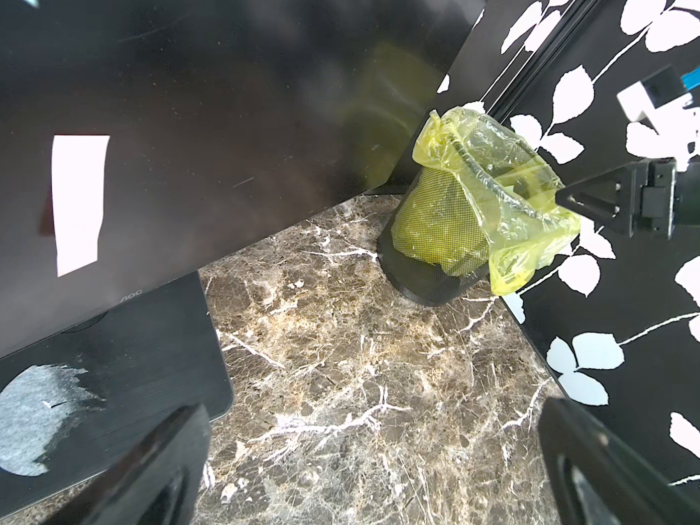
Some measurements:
(1) What does the arm have to do, in the gripper's frame, to bring its fingertips to the dark monitor? Answer in inches. No need to be exact.
Solution: 2 inches left, 3 inches up, 5 inches forward
(2) Gripper needs to face the thin pale sticky note seen at (79, 152). What's the shift across and up/down? Answer in inches. No need to be exact.
Solution: 5 inches left, 2 inches up
(3) Is the yellow bag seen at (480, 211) less than 25 inches from the gripper's fingertips?
Solution: yes
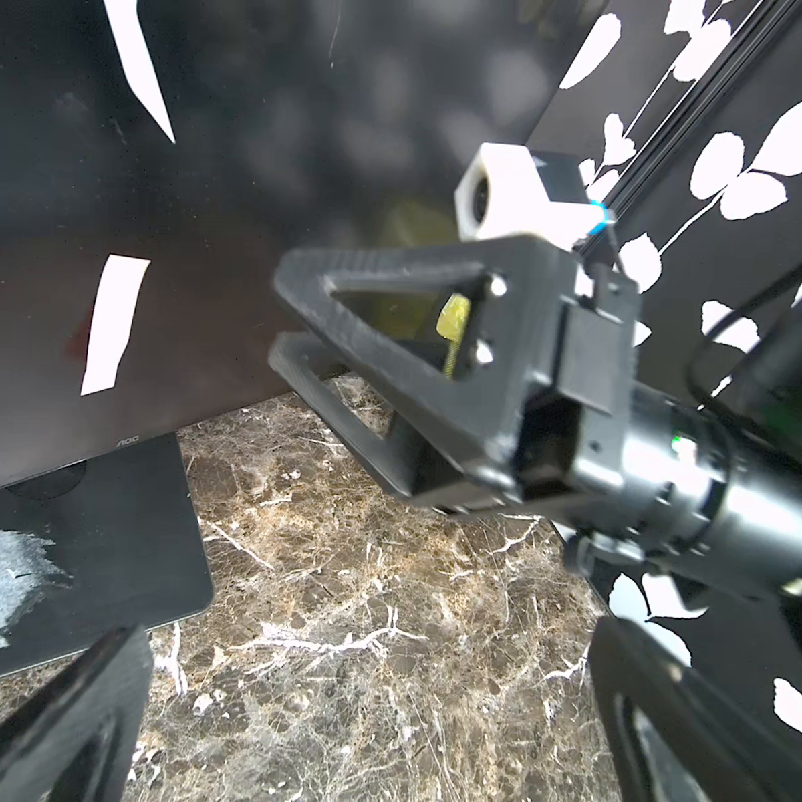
(4) What does the arm have to do, in the gripper's frame, to bring its fingertips to the white strip seen at (124, 269)? Answer in inches. No need to be exact.
Solution: 5 inches left, 2 inches up, 6 inches forward
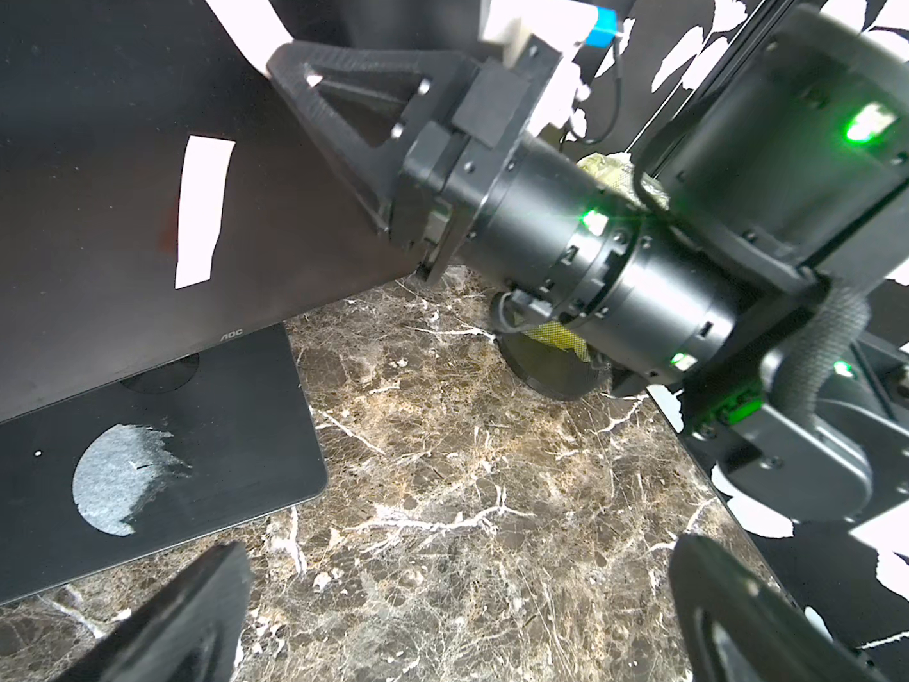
(5) What does the arm have to do, in the gripper's frame, to bring its fingertips to the thin pale sticky note seen at (207, 158)? Answer in inches. No need to be exact.
Solution: 4 inches left, 2 inches up, 6 inches forward
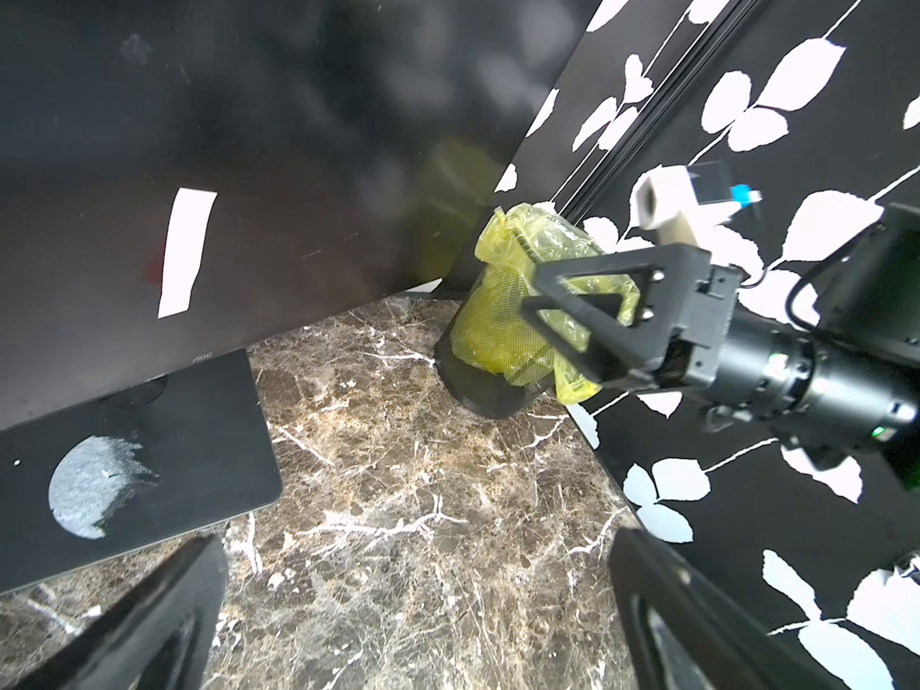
(6) What does the arm have to do, in the gripper's frame, to bring its fingertips to the dark monitor? Answer in inches. No need to be exact.
Solution: 2 inches left, 3 inches up, 7 inches forward
